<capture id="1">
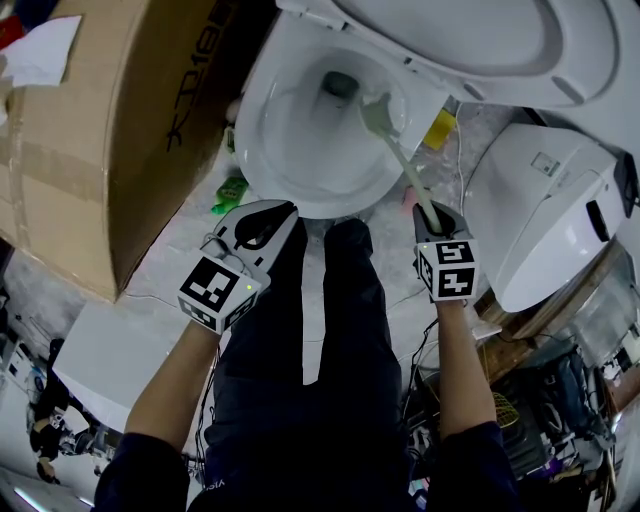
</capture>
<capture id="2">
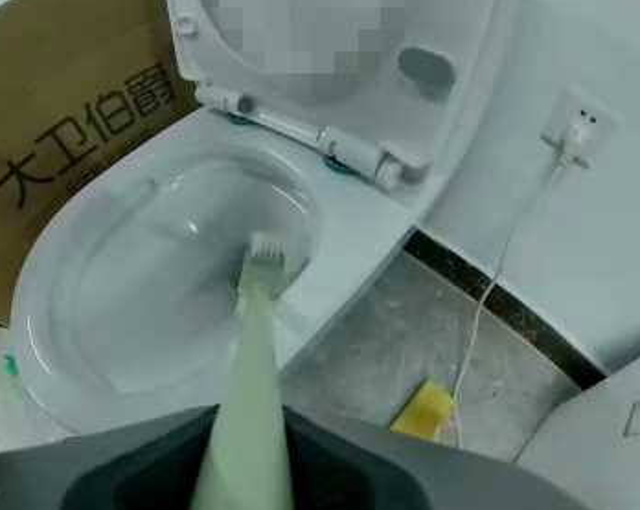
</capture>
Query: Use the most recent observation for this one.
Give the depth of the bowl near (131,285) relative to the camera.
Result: 13.6 inches
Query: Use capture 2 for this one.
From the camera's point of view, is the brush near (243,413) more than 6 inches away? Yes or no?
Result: no
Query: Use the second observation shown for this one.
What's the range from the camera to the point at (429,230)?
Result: 25.0 inches
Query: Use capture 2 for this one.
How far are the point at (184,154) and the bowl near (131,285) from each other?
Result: 8.2 inches
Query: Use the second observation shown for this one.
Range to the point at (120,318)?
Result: 12.4 inches
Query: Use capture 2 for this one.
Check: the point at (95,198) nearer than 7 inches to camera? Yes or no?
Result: no
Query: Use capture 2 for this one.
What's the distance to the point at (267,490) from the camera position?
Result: 2.4 inches
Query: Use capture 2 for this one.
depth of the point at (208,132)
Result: 13.8 inches
